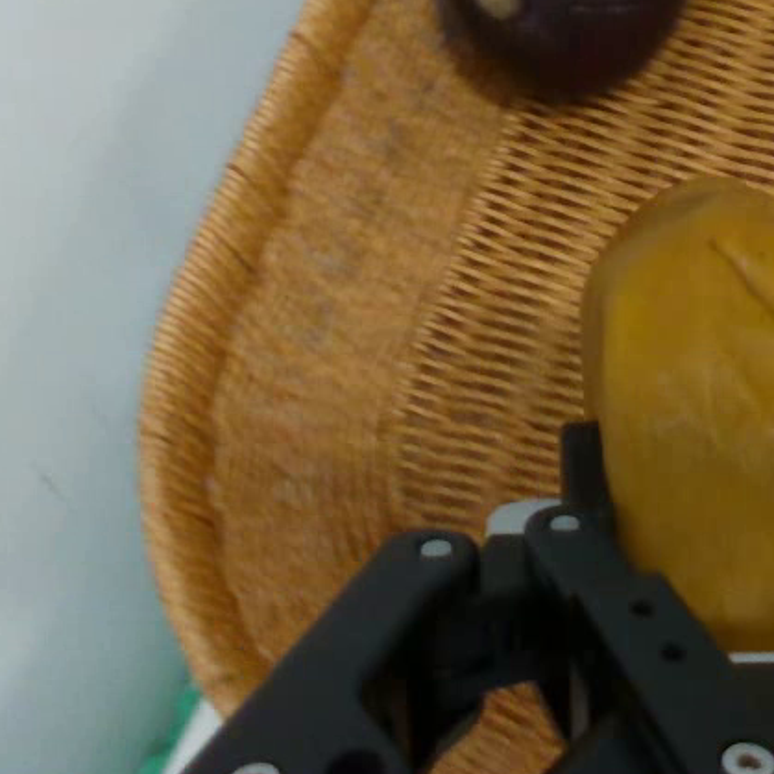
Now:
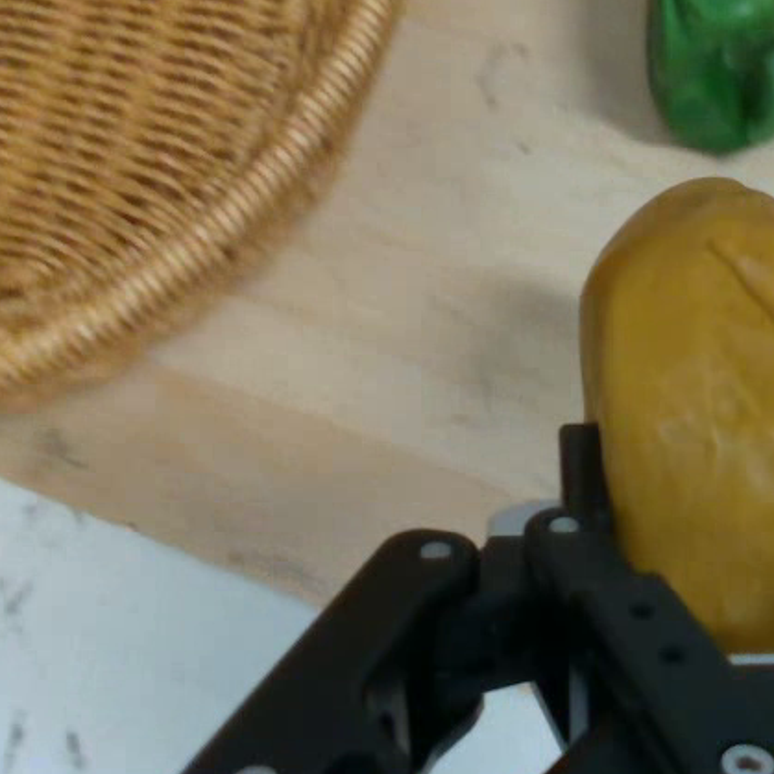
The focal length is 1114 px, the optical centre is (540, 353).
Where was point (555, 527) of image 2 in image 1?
on the gripper
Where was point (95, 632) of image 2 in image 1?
out of view
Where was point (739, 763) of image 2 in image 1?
on the gripper
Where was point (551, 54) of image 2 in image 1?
out of view
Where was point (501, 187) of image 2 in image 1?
out of view
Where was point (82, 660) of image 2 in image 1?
out of view
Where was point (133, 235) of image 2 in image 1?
out of view
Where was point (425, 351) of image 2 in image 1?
out of view
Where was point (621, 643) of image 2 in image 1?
on the gripper
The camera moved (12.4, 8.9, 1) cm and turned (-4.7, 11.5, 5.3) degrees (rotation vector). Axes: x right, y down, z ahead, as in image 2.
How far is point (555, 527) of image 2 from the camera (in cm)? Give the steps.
Match in image 1: it moves with the camera, so can't triangulate
Estimated depth ~ 14.8 cm
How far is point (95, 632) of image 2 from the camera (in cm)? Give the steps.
Match in image 1: out of view, so can't triangulate
Estimated depth ~ 28.1 cm
